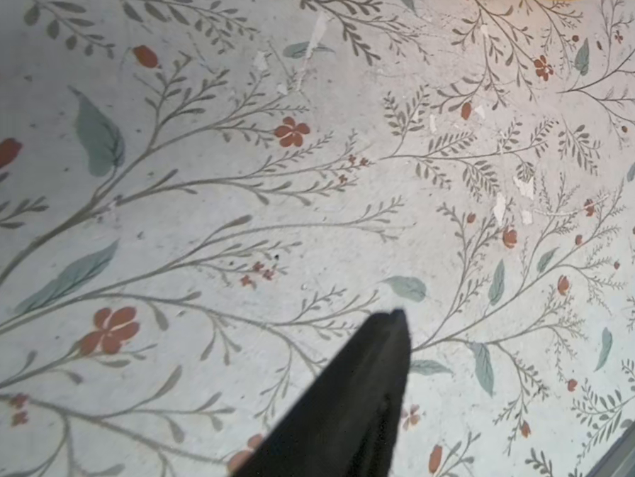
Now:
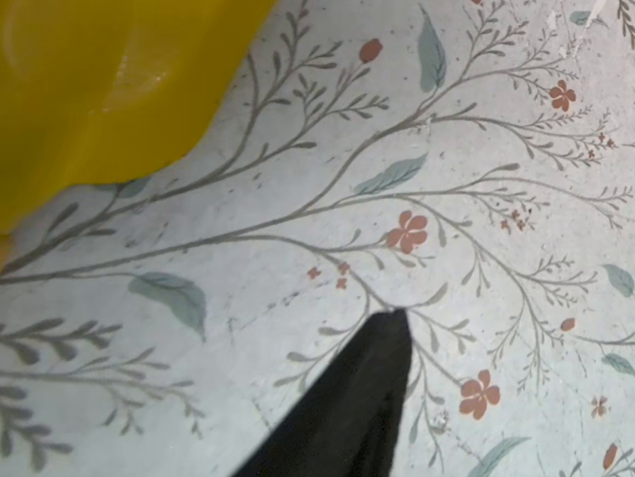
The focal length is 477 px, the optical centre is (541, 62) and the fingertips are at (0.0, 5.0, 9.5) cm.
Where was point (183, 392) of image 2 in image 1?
out of view
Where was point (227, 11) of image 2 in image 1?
out of view
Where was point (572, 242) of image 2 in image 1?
[339, 271]
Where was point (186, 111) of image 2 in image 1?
out of view
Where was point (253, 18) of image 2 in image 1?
out of view
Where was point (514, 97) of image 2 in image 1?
[228, 150]
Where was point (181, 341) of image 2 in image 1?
out of view
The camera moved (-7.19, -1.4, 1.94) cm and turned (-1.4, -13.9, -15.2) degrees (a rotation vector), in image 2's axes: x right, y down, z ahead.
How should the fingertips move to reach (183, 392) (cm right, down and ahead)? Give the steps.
Match in image 1: out of view, so can't triangulate
Depth by eye ≈ 14.1 cm
Right of the camera ≈ -10.6 cm
Down from the camera ≈ 9.1 cm
Offset = (right, down, depth) - fingertips = (-10.6, 9.1, 14.1) - (0.0, 5.0, 9.5) = (-10.6, 4.1, 4.6) cm
Between the fingers? no
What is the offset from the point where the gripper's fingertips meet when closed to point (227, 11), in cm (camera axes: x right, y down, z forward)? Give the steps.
Match in image 1: out of view, so can't triangulate
Depth by eye ≈ 14.1 cm
Right of the camera = (x - centre x) * depth / focal length = (227 - 541) * 14.1 / 477 = -9.3 cm
Down from the camera = (y - centre y) * depth / focal length = (11 - 62) * 14.1 / 477 = -1.5 cm
Offset = (right, down, depth) - fingertips = (-9.3, -1.5, 14.1) - (0.0, 5.0, 9.5) = (-9.3, -6.5, 4.6) cm
Between the fingers? no
